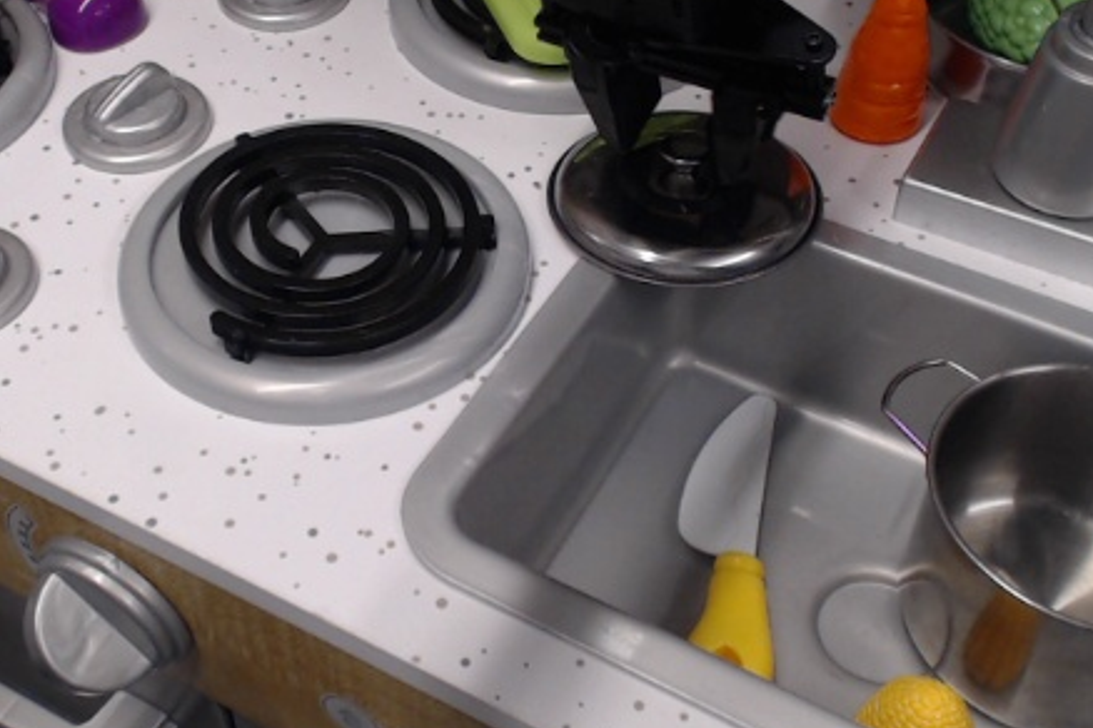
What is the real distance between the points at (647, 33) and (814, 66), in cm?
5.1
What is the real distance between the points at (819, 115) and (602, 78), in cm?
7.1
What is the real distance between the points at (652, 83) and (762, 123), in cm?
6.5
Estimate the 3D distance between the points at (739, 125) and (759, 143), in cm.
0.9
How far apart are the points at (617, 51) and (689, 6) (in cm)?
4.8
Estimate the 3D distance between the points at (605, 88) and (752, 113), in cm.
5.4
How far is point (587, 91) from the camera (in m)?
0.500
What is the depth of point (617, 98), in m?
0.501
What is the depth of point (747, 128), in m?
0.470
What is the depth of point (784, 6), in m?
0.456
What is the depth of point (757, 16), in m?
0.456
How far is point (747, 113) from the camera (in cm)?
46.4
